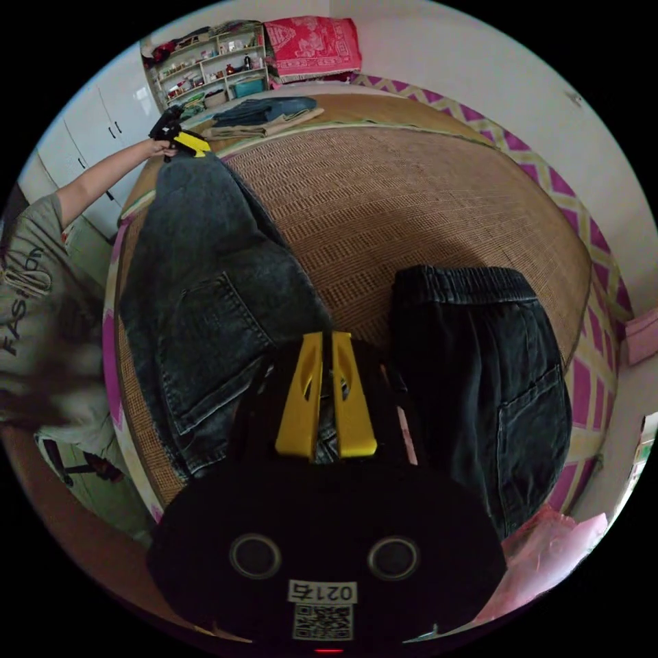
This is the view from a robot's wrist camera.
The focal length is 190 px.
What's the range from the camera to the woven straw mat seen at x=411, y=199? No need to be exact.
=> around 15 inches
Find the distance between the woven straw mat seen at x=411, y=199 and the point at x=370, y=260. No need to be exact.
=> around 9 inches
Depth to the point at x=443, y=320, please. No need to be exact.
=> around 8 inches
